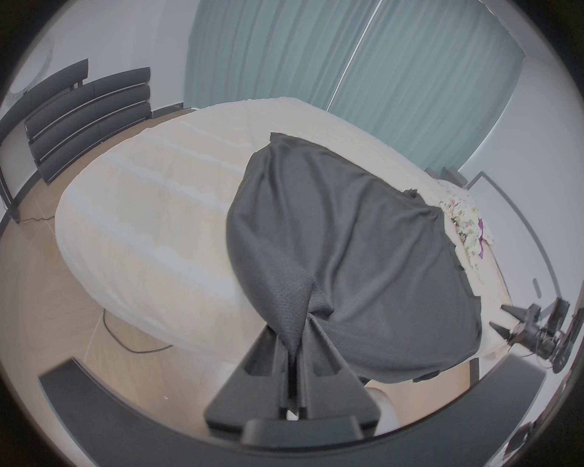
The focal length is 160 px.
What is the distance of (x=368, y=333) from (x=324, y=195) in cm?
18.8

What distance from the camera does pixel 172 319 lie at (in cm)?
10.0

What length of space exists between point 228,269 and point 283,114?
0.614 metres

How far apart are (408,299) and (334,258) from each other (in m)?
0.124

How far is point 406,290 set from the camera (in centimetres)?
18.0

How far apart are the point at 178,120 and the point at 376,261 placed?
0.448 meters

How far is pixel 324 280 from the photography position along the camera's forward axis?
0.151m

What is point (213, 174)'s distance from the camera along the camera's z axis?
0.190 m

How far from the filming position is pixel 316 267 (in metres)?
0.155

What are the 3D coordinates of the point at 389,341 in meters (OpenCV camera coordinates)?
(0.101, 0.111, 0.125)

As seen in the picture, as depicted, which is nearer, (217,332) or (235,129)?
(217,332)

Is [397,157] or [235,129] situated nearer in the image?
[235,129]

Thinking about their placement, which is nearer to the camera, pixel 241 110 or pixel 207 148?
pixel 207 148

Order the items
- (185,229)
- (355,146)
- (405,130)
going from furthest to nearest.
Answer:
(405,130) → (355,146) → (185,229)

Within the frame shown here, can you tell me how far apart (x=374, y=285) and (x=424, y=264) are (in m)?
0.157

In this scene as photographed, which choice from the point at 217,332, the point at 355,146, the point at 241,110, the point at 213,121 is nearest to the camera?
the point at 217,332

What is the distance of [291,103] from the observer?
77.0cm

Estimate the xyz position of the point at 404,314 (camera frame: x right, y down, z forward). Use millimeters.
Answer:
(137, 98, 153)

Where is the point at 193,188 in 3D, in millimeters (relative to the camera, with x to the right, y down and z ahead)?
(-115, -53, 164)

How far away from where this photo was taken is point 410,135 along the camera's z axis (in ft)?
3.992

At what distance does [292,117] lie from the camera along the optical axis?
0.519 meters

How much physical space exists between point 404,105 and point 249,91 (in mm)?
1545

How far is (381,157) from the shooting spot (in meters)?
0.616
